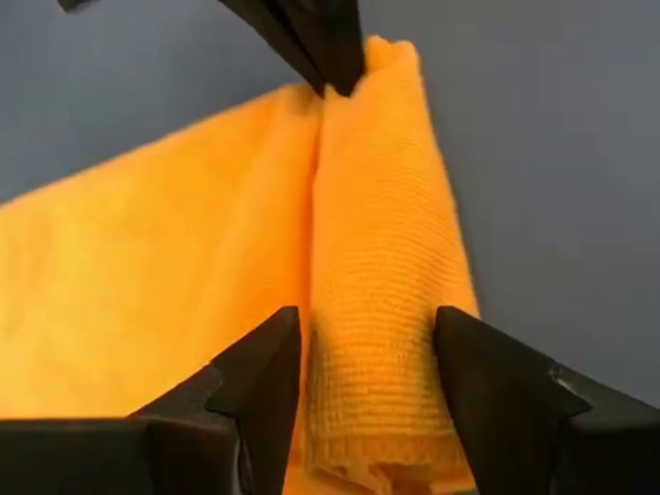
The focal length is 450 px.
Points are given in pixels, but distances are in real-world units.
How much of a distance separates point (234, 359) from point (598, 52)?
16.6cm

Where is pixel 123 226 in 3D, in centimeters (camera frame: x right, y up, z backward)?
(-9.0, 0.9, -19.2)

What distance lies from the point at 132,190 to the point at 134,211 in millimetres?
10

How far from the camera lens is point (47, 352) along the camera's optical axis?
18.5cm

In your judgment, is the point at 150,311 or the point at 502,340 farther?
the point at 150,311

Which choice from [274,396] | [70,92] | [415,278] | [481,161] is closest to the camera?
[274,396]

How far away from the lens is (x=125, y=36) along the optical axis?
10.97 inches

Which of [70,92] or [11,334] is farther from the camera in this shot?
[70,92]

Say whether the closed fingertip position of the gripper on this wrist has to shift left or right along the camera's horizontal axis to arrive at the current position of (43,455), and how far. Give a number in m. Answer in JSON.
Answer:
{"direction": "left", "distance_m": 0.032}

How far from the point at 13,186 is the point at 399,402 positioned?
0.261 m

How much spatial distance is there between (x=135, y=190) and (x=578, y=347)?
17.9 cm

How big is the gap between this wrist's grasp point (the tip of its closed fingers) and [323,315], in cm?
1.3

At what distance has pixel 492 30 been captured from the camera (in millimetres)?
180

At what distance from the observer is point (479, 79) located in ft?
0.567

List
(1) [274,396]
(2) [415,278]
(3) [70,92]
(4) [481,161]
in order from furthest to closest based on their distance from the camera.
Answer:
(3) [70,92] → (4) [481,161] → (2) [415,278] → (1) [274,396]

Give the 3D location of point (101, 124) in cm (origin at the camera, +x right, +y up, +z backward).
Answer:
(-12.9, 6.9, -24.8)

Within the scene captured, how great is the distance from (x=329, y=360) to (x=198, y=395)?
50 mm

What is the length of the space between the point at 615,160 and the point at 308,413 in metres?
0.122

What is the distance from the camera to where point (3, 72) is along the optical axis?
0.319 metres

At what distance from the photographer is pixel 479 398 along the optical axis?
81mm

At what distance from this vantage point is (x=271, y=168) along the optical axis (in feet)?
0.548

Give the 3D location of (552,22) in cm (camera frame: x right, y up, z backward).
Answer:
(8.6, 8.7, -17.2)

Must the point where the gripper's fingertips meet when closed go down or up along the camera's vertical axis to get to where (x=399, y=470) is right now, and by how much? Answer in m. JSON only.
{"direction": "down", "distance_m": 0.035}

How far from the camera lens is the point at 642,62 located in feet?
0.500

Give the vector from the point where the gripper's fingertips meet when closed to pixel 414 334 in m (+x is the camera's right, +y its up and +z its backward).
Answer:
(0.012, -0.002, 0.000)

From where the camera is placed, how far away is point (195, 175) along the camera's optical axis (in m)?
0.188

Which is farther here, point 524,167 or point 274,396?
point 524,167
